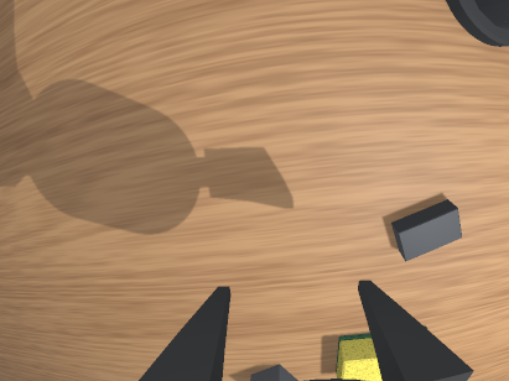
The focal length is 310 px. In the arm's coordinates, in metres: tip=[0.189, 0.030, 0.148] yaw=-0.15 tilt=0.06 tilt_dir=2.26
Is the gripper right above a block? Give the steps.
Block: at (428, 229)
Where the gripper would land: (292, 227)
Offset right in the image ≈ 0.106 m
Offset up in the image ≈ 0.006 m
Image right, in the arm's axes = (cos(yaw), sin(yaw)) = (cos(-0.15), sin(-0.15)) = (0.989, -0.149)
Image up, in the arm's axes = (-sin(yaw), cos(yaw)) = (0.149, 0.989)
Move = offset right × image right + offset up × image up = 0.106 × (0.989, -0.149) + 0.006 × (0.149, 0.989) = (0.106, -0.010) m
Target = tip + move = (0.189, 0.030) + (0.106, -0.010) = (0.295, 0.020) m
Length of the move = √(0.106² + (-0.010)²) = 0.106 m
Lined up (within 0.02 m)? 0.106 ≥ 0.02, so no
